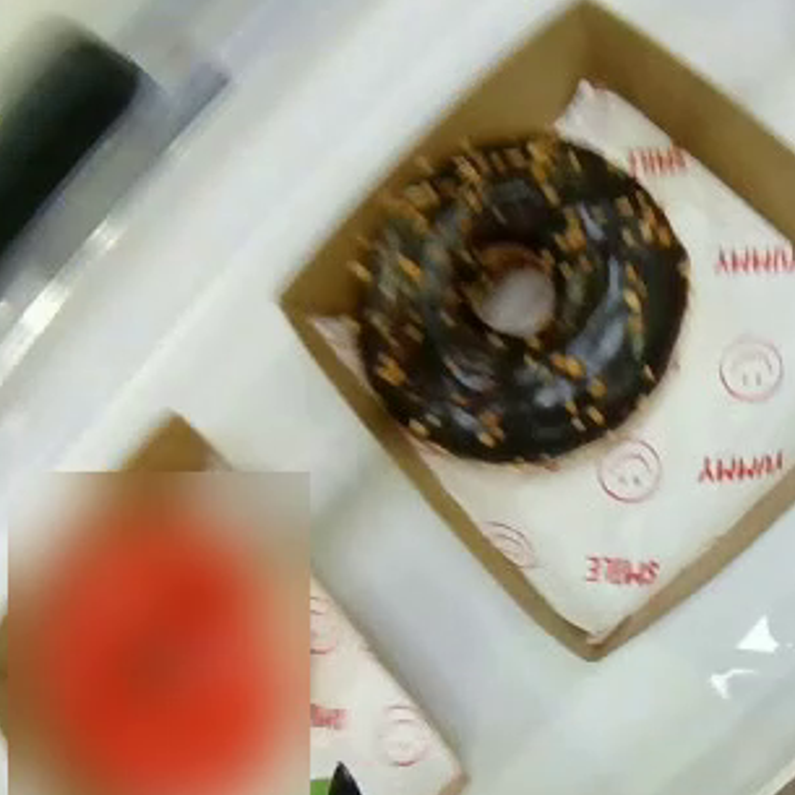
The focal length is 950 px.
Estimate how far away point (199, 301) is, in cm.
30.4
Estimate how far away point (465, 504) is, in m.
0.271
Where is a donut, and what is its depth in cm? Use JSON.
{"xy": [486, 394], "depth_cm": 24.8}
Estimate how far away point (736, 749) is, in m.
0.241
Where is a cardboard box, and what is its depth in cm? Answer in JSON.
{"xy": [585, 43], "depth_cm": 27.1}
